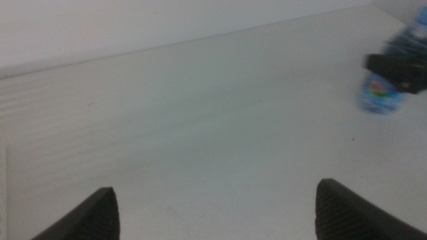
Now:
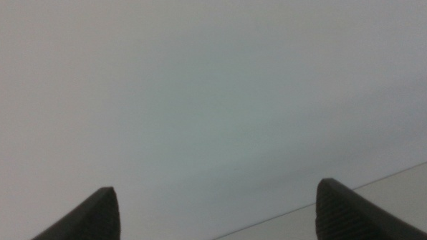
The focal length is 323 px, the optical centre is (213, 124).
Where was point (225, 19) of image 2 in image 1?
out of view
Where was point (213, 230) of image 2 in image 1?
[145, 41]
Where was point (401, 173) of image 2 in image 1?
[288, 20]
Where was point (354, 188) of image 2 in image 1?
[253, 26]
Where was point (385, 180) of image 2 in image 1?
[275, 24]
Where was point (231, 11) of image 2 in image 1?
out of view
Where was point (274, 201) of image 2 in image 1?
[191, 25]
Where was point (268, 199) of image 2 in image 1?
[187, 22]
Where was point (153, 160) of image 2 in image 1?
out of view
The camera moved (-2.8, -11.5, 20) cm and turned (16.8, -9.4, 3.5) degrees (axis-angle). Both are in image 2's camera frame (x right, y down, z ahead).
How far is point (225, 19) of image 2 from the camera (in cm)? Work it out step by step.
Match in image 1: out of view, so can't triangulate
Depth by eye ~ 32.8 cm
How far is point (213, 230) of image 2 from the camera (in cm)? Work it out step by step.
Match in image 1: (145, 41)
Lens distortion: small
With the camera's turn undone = (145, 41) rotated by (-16.8, 9.4, -3.5) degrees = (199, 141)
Shift in y = 141 - 230 = -89 px
Pixels from centre = 141 - 124 = 17 px
Depth = (focal length * move down - pixels from centre * move ahead) / shift = (323 * (-11.5) - 17 * 20) / (-89) = (-3714.5 - 340) / (-89) = -4054.5 / (-89) = 45.6 cm
